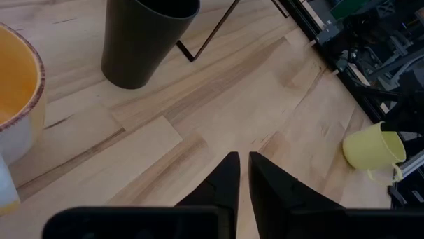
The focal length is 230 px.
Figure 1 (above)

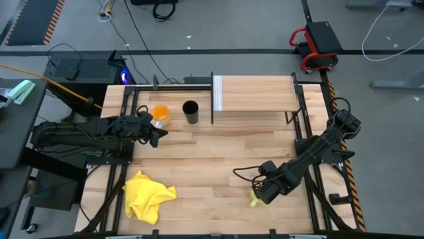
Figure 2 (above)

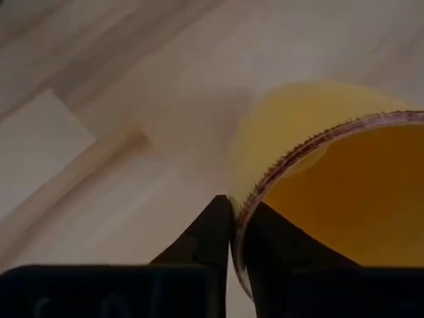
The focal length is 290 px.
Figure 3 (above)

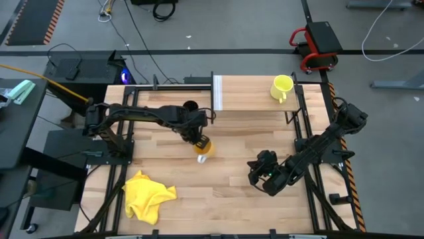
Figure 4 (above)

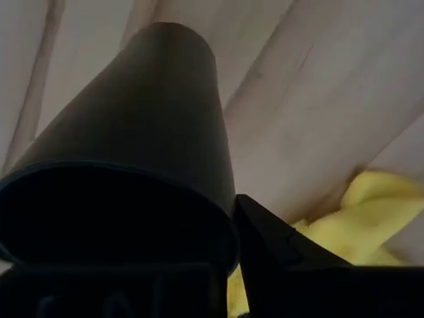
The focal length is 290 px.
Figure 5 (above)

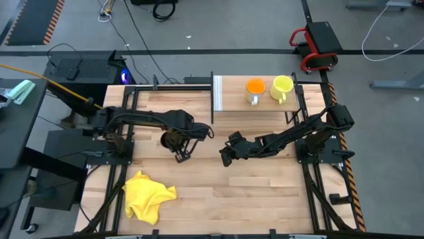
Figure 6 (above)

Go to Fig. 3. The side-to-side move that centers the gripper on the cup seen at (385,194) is 6.9 centimeters right.
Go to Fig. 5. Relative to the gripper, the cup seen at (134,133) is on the left.
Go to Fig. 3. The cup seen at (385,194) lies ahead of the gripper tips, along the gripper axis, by 2.0 centimeters.
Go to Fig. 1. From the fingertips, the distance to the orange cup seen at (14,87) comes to 18.7 centimeters.
